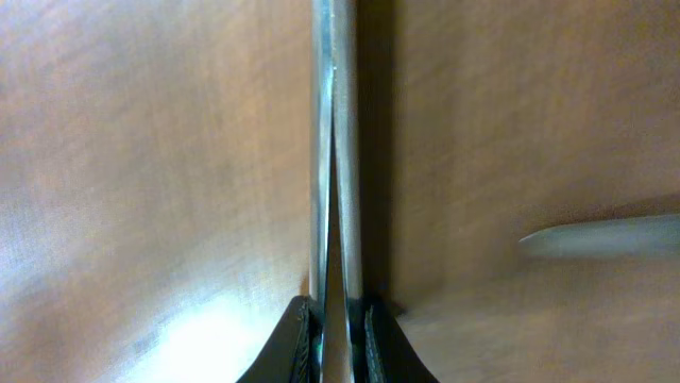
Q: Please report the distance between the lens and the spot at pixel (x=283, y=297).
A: 9.4 cm.
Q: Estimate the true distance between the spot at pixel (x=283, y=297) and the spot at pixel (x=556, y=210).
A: 7.4 cm.
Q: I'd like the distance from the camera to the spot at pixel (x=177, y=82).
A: 7.9 cm.
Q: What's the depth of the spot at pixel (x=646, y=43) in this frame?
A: 7.3 cm.
